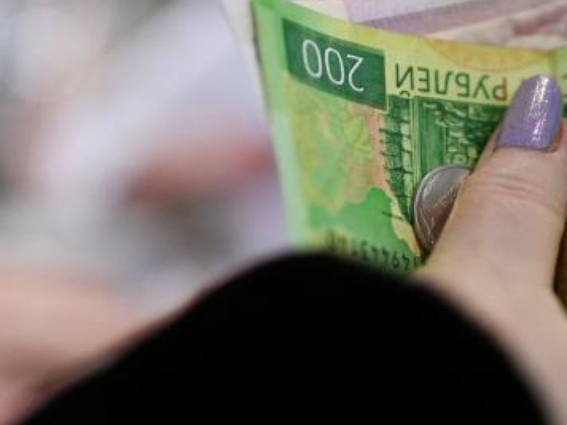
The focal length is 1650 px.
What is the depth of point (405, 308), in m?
0.286
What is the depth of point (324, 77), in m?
0.392
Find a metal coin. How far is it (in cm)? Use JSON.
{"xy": [435, 202], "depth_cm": 39.1}
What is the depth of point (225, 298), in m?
0.291
